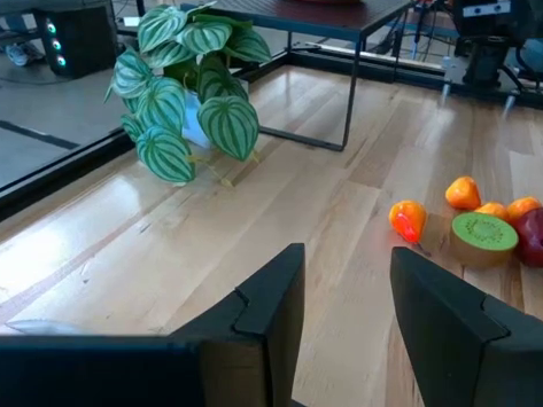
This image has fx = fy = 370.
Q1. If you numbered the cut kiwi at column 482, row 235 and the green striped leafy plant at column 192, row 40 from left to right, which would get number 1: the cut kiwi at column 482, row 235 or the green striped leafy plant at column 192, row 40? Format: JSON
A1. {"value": "the green striped leafy plant"}

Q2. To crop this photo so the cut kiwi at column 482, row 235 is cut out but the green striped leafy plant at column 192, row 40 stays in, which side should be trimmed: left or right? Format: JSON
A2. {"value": "right"}

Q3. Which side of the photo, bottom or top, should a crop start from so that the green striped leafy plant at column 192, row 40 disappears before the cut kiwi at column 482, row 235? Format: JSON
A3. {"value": "top"}

